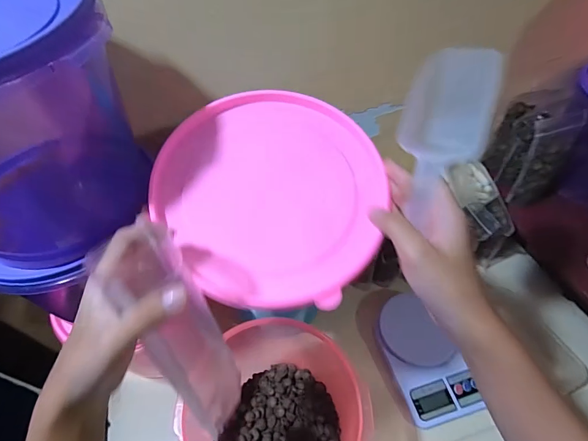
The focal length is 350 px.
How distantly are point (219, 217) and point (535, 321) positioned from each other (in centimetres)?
59.0

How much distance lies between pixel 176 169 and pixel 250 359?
0.37 meters

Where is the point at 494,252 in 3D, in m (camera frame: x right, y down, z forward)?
(0.364, 0.059, 0.649)

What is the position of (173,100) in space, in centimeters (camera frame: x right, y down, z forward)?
(-14.5, -14.5, 40.9)

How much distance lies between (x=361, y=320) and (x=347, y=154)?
1.361 feet

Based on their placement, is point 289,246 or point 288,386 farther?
point 288,386

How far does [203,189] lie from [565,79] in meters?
0.67

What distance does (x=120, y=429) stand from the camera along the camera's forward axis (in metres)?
0.55

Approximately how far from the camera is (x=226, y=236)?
29.9cm

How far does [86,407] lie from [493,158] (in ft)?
2.44

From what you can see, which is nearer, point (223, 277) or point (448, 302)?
point (448, 302)

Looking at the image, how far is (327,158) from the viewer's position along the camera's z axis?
1.076 feet

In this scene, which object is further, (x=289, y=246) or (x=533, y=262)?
(x=533, y=262)

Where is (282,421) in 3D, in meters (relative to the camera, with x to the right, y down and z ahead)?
(-0.019, 0.298, 0.511)

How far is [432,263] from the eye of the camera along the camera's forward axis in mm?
222

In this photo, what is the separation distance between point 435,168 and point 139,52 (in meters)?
0.32

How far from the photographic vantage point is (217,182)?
31.8 cm

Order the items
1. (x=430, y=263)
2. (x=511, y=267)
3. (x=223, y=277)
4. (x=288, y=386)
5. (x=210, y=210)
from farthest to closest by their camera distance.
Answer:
1. (x=511, y=267)
2. (x=288, y=386)
3. (x=210, y=210)
4. (x=223, y=277)
5. (x=430, y=263)

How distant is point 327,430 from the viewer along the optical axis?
0.50 m

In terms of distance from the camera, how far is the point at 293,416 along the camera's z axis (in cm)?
51.7

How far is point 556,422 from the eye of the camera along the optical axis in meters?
0.21

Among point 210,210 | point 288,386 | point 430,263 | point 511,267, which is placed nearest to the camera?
point 430,263

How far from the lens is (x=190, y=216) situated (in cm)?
29.7
